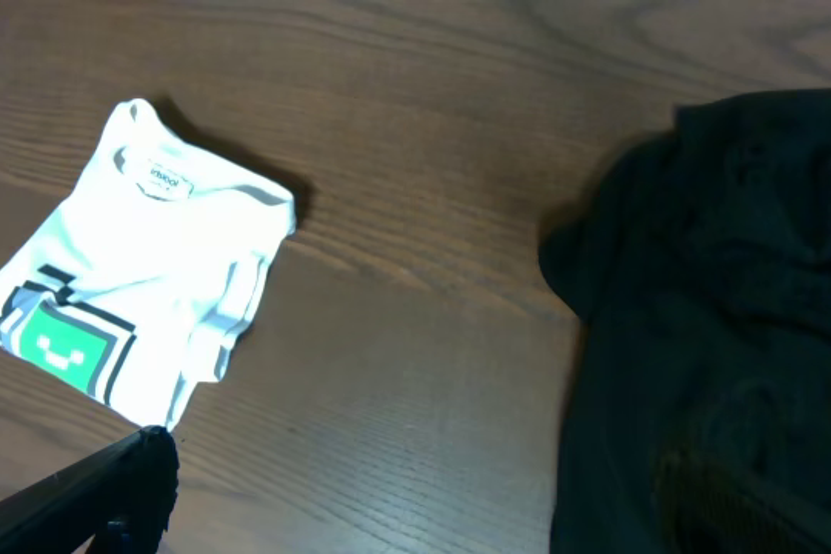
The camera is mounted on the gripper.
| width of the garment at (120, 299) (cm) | 18 |
